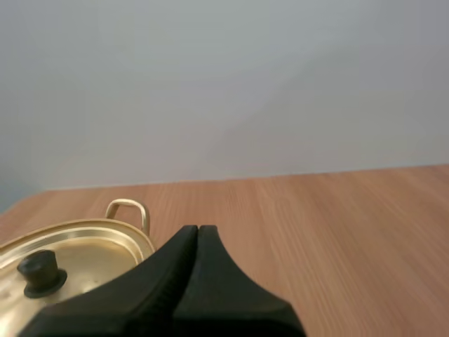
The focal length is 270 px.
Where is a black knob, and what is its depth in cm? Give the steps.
Position in the image: (41, 273)
Endpoints: (30, 254), (50, 293)
Size in the image = √((50 − 30)² + (293 − 254)²) = 44 px
Real size ≈ 3.3 cm
Depth = focal length × real size / size in the image = 270 × 3.3 / 44 = 20.2 cm
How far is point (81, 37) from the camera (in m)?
0.398
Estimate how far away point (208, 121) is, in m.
0.467
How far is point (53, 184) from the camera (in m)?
0.506
